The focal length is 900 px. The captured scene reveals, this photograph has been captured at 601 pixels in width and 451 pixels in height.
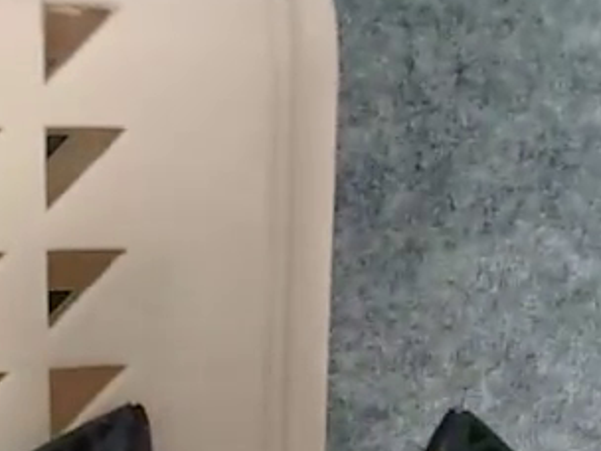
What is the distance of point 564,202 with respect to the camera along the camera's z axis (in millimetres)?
210

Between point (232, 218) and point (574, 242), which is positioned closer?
point (232, 218)

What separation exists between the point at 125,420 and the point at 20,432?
0.059ft

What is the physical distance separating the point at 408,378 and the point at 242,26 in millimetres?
97

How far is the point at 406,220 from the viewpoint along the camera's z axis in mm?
200

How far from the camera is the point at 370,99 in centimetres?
19.2

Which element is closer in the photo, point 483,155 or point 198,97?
point 198,97

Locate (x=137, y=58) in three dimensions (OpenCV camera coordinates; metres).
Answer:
(-0.025, -0.025, 0.136)

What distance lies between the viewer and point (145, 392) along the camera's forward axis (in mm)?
141

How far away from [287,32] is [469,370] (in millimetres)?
98

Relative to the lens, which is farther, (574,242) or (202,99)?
(574,242)

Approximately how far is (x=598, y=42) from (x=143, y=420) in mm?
132

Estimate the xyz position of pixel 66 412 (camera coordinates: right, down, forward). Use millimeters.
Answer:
(-37, 30, 137)

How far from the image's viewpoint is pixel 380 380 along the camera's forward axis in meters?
0.204

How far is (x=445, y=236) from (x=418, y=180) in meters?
0.014

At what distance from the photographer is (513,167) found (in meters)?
0.205

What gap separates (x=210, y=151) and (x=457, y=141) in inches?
3.00

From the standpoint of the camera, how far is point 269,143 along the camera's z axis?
0.470 feet

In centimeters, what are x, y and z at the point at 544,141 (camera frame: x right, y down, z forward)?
(5.2, -1.8, 20.6)

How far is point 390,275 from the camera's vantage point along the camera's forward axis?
0.658 feet

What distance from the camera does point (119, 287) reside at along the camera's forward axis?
5.54 inches
